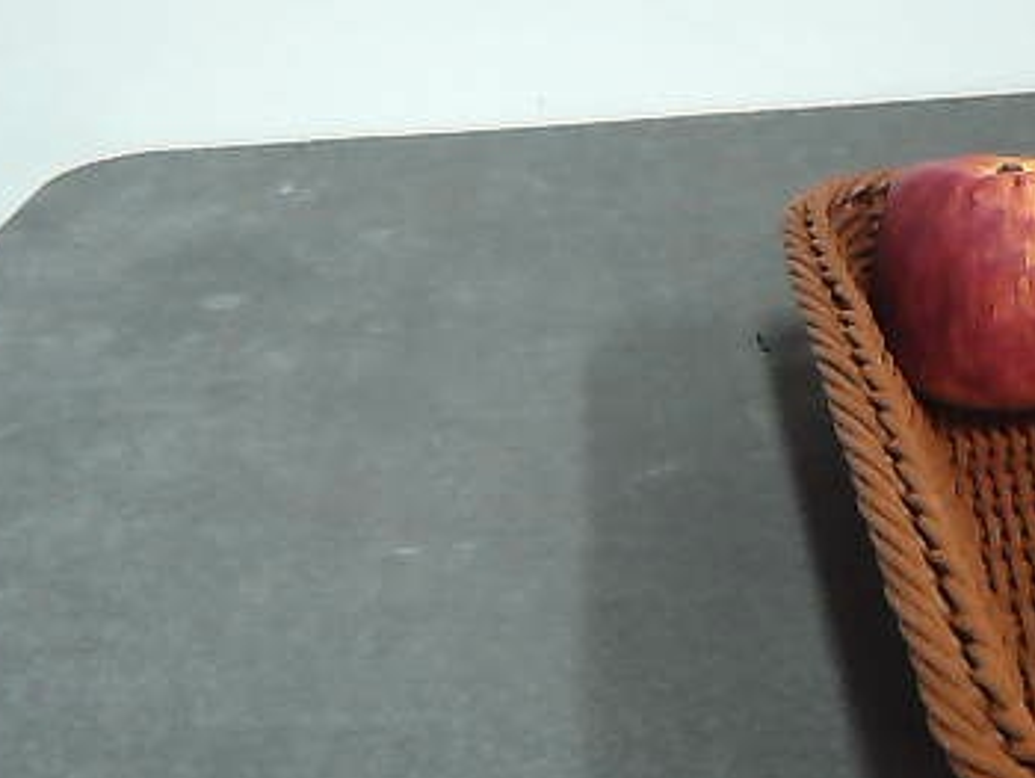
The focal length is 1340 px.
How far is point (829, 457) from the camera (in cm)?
40.1
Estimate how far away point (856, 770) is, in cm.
29.1
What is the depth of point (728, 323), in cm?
48.7
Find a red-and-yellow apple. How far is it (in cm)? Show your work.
Location: (1003, 252)
Edge pixels: (1008, 158), (1008, 406)
Apparent span = 406 − 158 = 248 px
Real span ≈ 6.7 cm
Depth = focal length × real span / apparent span = 1340 × 6.7 / 248 = 36.2 cm
